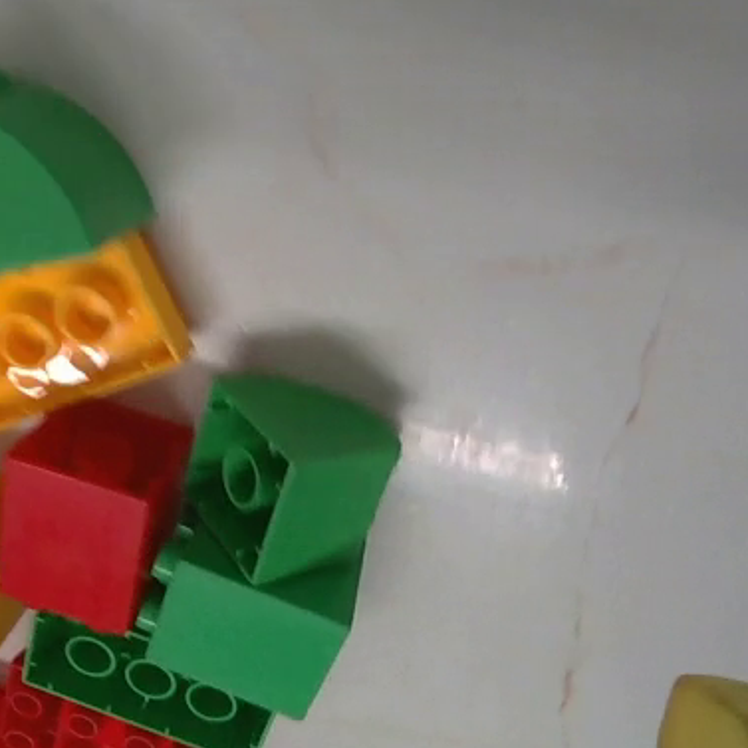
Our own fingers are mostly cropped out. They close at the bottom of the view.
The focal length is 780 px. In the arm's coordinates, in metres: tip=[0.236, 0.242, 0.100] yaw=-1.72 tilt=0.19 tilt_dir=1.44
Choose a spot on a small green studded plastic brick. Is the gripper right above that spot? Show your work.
Small green studded plastic brick: pixel (290, 465)
Where the gripper would land: (345, 456)
Offset right in the image ≈ -0.009 m
Offset up in the image ≈ 0.003 m
Image right, in the arm's axes = (cos(yaw), sin(yaw)) = (cos(-1.72), sin(-1.72)) = (-0.149, -0.989)
Image up, in the arm's axes = (-sin(yaw), cos(yaw)) = (0.989, -0.149)
Move = offset right × image right + offset up × image up = -0.009 × (-0.149, -0.989) + 0.003 × (0.989, -0.149) = (0.004, 0.008) m
New position = tip + move = (0.236, 0.242) + (0.004, 0.008) = (0.240, 0.250) m
Length of the move = √(0.004² + 0.008²) = 0.009 m
Lined up (within 0.02 m)? 0.009 < 0.02, so yes
